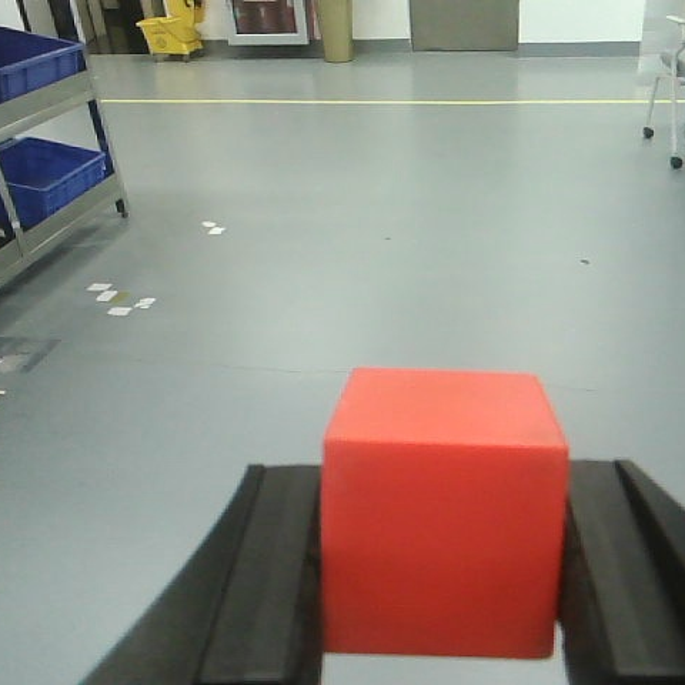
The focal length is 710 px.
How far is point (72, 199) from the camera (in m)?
2.53
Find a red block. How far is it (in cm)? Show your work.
Location: (445, 477)
Edge pixels: (439, 654), (448, 371)
Size in the image = √((448 − 439)² + (654 − 371)²) = 283 px
True size ≈ 4.3 cm
Depth = focal length × true size / size in the image = 710 × 4.3 / 283 = 10.8 cm
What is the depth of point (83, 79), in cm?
261.6
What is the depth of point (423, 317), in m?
2.11
